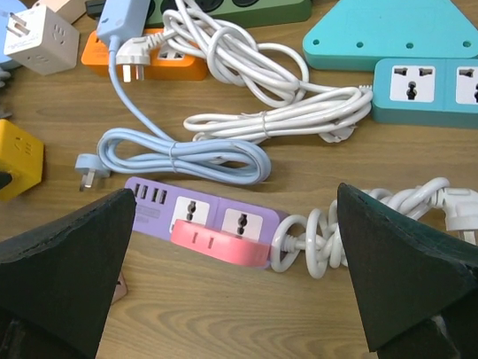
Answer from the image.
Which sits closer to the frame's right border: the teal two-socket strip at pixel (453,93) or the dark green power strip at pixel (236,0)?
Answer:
the teal two-socket strip
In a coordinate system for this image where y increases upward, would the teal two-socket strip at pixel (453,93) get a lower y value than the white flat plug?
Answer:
no
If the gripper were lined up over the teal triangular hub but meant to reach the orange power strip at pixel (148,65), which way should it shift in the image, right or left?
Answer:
left
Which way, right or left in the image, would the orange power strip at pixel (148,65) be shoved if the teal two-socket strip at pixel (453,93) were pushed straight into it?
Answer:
left
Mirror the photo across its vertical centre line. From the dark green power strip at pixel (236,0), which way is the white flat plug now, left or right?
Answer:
left
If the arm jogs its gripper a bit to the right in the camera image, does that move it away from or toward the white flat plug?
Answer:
toward
